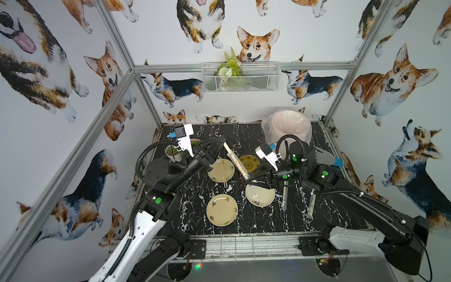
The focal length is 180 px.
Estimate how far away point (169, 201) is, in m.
0.458
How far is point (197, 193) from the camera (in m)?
0.921
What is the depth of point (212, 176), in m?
0.964
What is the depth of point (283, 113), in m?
0.962
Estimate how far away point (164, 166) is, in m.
0.416
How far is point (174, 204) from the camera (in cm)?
46.9
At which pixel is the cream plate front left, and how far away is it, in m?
(221, 208), 0.857 m
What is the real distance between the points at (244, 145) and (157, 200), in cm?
71.9
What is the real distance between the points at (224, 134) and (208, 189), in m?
0.400
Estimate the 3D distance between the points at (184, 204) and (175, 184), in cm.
46.4
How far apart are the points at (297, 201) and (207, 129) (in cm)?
71.5
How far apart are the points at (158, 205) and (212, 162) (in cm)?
17.8
